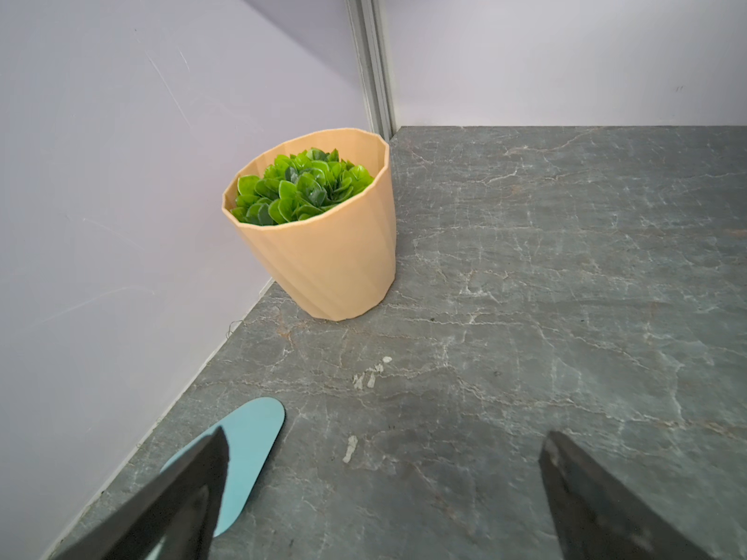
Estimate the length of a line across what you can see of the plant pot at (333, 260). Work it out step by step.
Real size ≈ 16.4 cm
Edge pixels: (280, 144), (388, 291)
Size in pixels = √((388 - 280)² + (291 - 144)²) = 182 px
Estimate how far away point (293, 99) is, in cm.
40.6
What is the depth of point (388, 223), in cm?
25.7
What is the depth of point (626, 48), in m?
0.381
